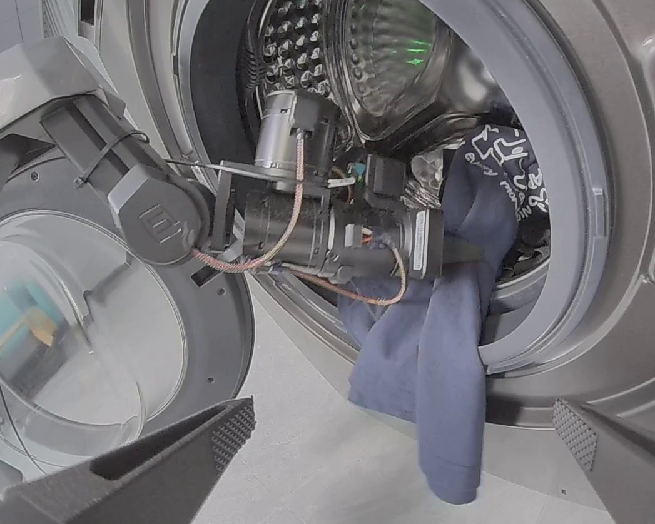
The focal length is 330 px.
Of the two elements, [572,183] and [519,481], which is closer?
[572,183]

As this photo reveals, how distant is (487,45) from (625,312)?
0.420 ft

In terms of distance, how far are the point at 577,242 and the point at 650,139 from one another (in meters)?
0.05

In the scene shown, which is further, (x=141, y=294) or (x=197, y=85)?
(x=141, y=294)

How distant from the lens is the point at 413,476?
47.2cm

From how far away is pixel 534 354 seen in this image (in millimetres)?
164

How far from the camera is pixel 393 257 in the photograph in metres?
0.21

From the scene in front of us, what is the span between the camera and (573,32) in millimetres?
63

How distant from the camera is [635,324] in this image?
10.6 cm

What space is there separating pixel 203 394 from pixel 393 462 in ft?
1.12

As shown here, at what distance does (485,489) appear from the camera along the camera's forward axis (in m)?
0.39

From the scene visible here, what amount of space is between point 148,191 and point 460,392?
238mm

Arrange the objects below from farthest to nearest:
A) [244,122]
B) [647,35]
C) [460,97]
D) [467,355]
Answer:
[460,97] → [244,122] → [467,355] → [647,35]

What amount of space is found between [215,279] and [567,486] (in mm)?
474

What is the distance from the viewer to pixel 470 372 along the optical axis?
20.8 centimetres

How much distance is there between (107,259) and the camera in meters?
0.33

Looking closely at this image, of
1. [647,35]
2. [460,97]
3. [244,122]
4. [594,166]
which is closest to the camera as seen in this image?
[647,35]

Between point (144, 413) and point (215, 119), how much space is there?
38.9cm

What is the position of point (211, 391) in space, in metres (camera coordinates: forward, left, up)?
(0.404, 0.152, -0.164)

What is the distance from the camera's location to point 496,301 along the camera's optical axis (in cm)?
23.8

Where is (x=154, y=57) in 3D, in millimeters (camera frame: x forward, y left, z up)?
(249, 163, 176)

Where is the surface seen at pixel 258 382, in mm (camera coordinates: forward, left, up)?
(904, 200, -339)

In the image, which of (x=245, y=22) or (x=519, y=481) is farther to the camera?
(x=519, y=481)
